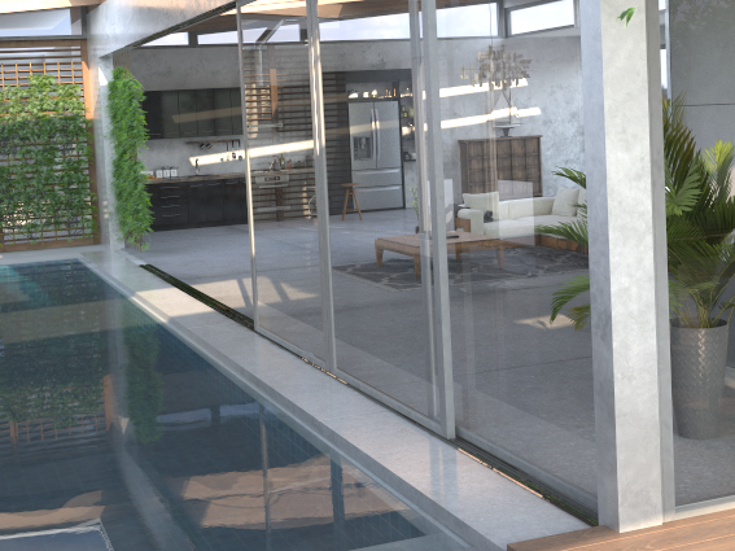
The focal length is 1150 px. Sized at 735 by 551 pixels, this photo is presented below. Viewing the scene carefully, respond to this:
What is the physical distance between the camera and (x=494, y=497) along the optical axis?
5345 mm

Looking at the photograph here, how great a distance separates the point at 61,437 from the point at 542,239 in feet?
10.7

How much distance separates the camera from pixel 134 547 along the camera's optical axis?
16.6 ft

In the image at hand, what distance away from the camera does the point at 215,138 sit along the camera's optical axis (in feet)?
63.7

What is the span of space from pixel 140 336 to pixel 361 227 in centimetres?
351

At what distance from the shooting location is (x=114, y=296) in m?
12.3

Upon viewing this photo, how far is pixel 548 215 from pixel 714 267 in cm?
75

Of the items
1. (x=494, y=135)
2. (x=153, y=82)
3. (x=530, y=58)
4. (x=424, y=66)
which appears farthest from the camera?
(x=153, y=82)

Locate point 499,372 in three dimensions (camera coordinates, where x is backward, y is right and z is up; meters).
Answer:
(-5.80, 0.66, -0.48)

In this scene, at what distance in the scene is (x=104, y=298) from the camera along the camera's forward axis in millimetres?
12180

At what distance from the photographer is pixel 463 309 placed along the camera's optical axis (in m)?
6.11

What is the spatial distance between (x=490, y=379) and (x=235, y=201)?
13.6m

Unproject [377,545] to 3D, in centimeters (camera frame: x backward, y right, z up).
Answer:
(-499, 4, -114)

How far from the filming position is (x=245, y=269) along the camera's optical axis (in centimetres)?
1356

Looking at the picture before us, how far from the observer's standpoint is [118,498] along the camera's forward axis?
573 cm

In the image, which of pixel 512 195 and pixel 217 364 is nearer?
pixel 512 195

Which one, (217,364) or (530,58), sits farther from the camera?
(217,364)

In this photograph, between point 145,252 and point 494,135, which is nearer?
point 494,135

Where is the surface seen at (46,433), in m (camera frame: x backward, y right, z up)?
(-6.97, -1.94, -0.95)

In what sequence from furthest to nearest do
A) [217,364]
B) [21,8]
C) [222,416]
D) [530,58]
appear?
1. [21,8]
2. [217,364]
3. [222,416]
4. [530,58]

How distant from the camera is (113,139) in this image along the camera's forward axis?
631 inches

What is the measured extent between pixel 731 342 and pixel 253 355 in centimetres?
442

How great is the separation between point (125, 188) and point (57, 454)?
9.70 meters
